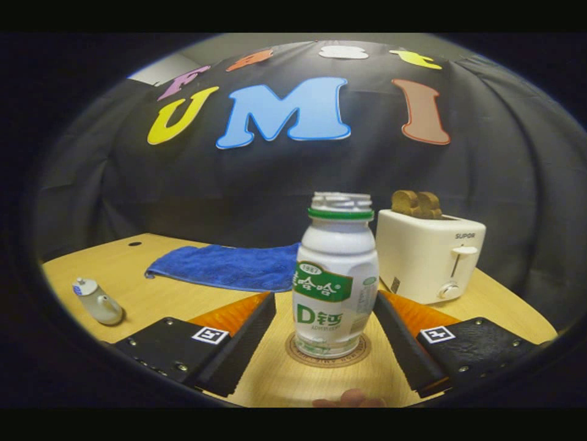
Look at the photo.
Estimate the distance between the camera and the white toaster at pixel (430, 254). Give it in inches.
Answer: roughly 8 inches
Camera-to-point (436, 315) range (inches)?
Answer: roughly 3 inches
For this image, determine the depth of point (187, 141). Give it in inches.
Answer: roughly 18 inches
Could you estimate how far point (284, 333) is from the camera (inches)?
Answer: roughly 7 inches
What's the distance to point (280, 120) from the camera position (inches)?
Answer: roughly 15 inches
